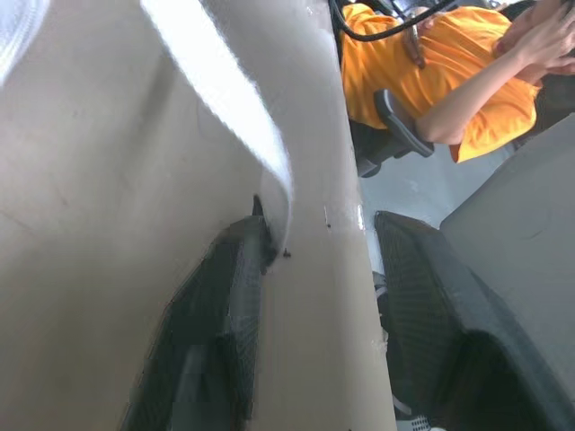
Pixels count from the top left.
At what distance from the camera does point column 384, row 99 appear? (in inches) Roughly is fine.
31 in
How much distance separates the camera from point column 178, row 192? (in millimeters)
104 mm
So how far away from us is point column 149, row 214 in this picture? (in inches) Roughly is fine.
4 in
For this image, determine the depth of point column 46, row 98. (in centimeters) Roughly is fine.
9 cm
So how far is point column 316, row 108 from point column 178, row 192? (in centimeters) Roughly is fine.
8 cm
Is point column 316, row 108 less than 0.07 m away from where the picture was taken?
no
